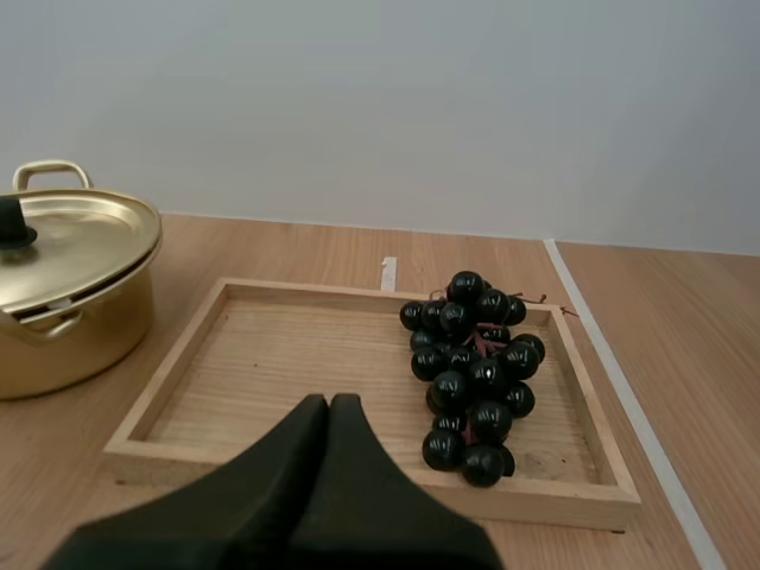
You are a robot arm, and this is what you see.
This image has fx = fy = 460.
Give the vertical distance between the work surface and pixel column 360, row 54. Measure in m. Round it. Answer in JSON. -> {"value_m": 0.17}
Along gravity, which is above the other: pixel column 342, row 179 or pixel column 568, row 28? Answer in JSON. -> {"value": "pixel column 568, row 28"}
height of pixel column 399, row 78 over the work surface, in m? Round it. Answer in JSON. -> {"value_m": 0.15}
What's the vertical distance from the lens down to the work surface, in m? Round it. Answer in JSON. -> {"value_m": 0.22}
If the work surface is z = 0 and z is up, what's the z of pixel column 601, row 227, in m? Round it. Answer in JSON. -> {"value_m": 0.02}
